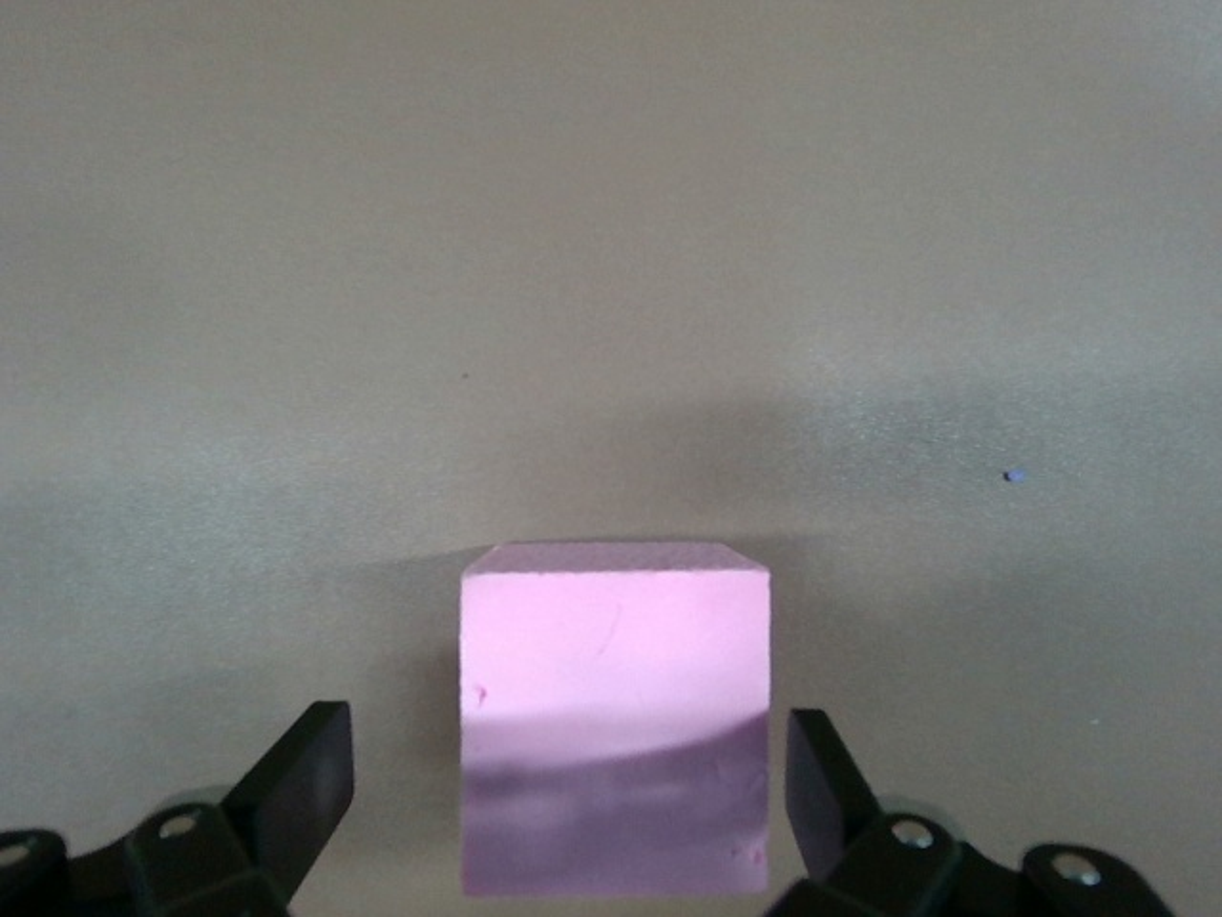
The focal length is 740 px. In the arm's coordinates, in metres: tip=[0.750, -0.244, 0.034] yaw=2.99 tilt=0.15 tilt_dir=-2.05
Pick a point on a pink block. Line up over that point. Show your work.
Pink block: pixel (615, 717)
Where the gripper would land: (570, 746)
Offset right in the image ≈ 0.009 m
Offset up in the image ≈ 0.013 m
Image right, in the arm's axes = (cos(yaw), sin(yaw)) = (cos(2.99), sin(2.99)) = (-0.989, 0.151)
Image up, in the arm's axes = (-sin(yaw), cos(yaw)) = (-0.151, -0.989)
Move = offset right * image right + offset up * image up = 0.009 * (-0.989, 0.151) + 0.013 * (-0.151, -0.989) = (-0.011, -0.011) m
Target = tip + move = (0.750, -0.244) + (-0.011, -0.011) = (0.739, -0.255) m
Length of the move = sqrt((-0.011)^2 + (-0.011)^2) = 0.016 m
Lined up before moving (within 0.02 m)? 0.016 < 0.02, so yes
